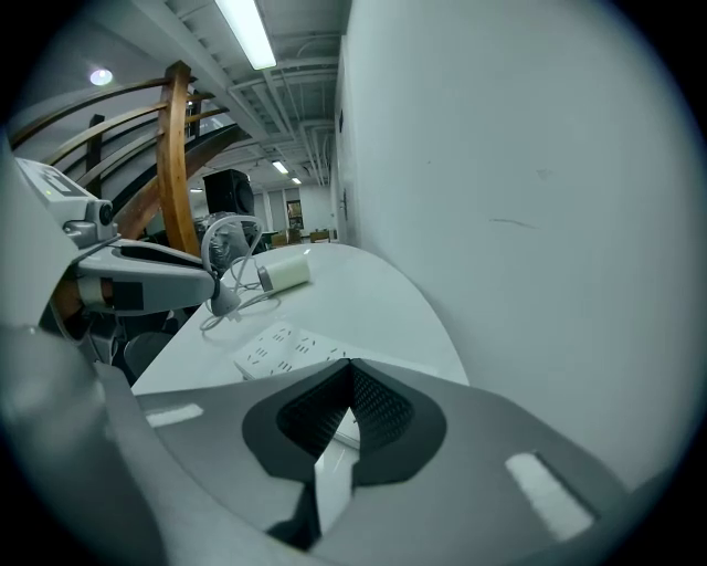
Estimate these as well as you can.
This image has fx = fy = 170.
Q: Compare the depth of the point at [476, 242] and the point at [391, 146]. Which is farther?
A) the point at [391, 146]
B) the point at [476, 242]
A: A) the point at [391, 146]
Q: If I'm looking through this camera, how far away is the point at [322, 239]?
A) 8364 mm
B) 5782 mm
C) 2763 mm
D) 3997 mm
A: D) 3997 mm
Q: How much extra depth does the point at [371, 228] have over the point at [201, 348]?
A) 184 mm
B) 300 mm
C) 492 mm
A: C) 492 mm
